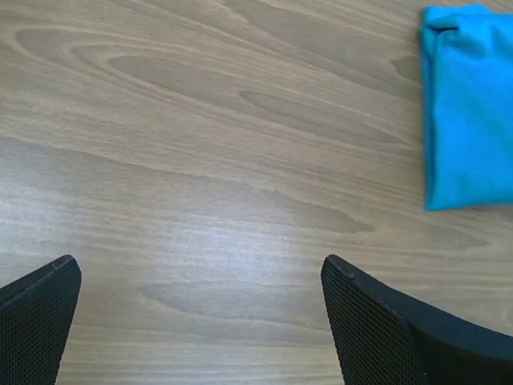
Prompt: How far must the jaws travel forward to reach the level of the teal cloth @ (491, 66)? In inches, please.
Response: 10.3 in

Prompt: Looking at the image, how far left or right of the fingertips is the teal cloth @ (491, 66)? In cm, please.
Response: 25.2 cm to the right

